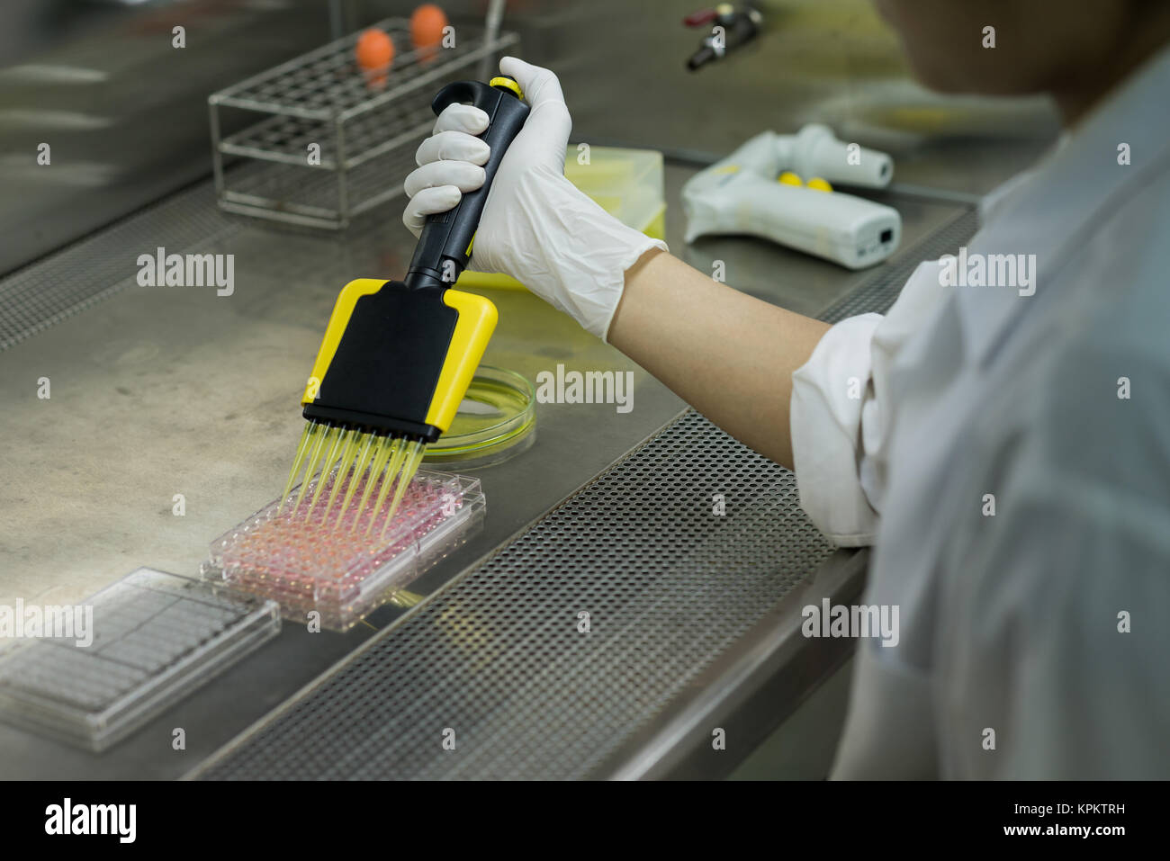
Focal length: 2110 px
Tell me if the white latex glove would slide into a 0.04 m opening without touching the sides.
nope
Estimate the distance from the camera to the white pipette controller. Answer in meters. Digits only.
1.33
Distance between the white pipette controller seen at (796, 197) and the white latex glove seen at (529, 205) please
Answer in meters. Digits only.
0.28
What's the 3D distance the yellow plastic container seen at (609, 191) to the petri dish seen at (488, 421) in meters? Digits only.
0.24
